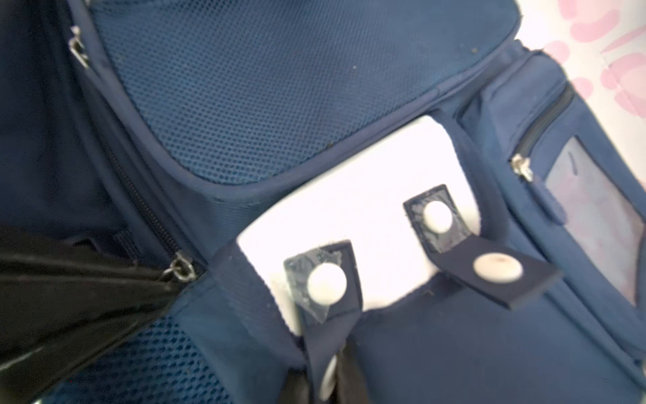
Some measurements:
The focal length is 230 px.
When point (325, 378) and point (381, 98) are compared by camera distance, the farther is point (381, 98).
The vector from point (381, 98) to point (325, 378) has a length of 10 cm.
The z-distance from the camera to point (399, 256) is 10 cm.
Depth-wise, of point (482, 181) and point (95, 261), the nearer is point (95, 261).
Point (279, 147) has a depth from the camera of 9 cm.
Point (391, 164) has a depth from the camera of 10 cm.
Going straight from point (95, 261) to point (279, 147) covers 7 cm.
